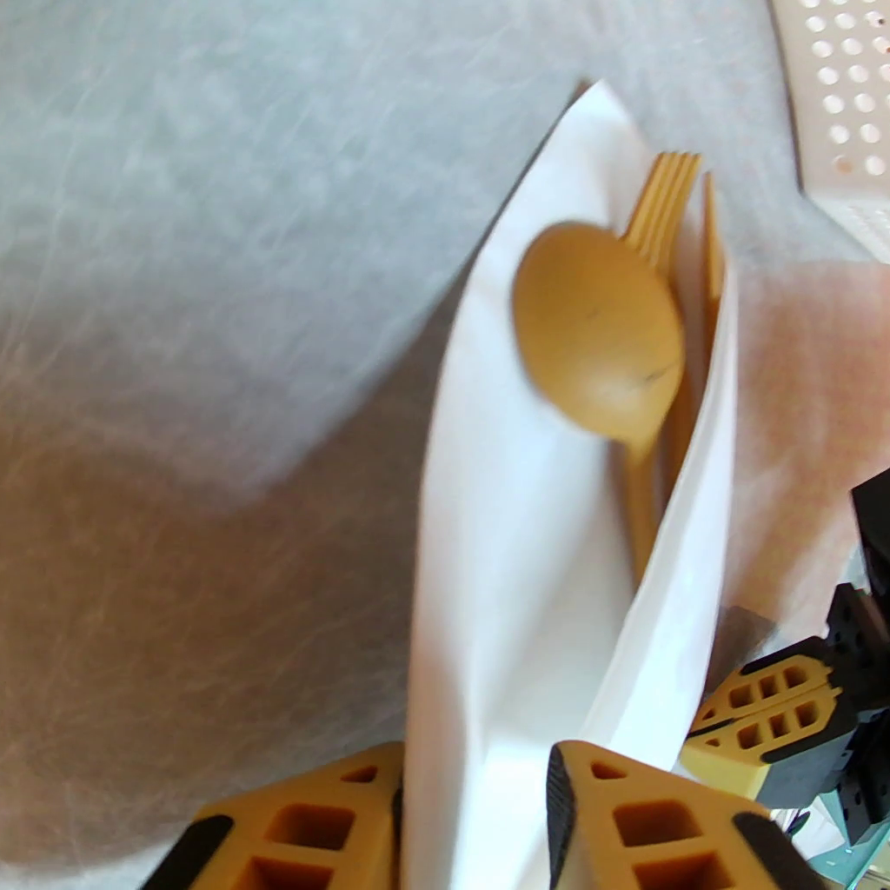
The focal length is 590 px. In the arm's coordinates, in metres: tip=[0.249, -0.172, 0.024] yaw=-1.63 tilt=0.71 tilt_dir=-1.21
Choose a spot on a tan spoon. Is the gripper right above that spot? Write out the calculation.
Tan spoon: at (598, 322)
Where the gripper would land: (378, 686)
Gap right in the image ~ 0.040 m
Gap up in the image ~ 0.067 m
Image right, in the arm's axes = (cos(yaw), sin(yaw)) = (cos(-1.63), sin(-1.63)) = (-0.059, -0.998)
Image up, in the arm's axes = (-sin(yaw), cos(yaw)) = (0.998, -0.059)
Move = gap right * image right + gap up * image up = 0.040 * (-0.059, -0.998) + 0.067 * (0.998, -0.059) = (0.065, -0.044) m
Target = tip + move = (0.249, -0.172) + (0.065, -0.044) = (0.314, -0.216) m
Length of the move = sqrt(0.065**2 + (-0.044)**2) = 0.078 m
Lined up (within 0.02 m)? 0.078 >= 0.02, so no
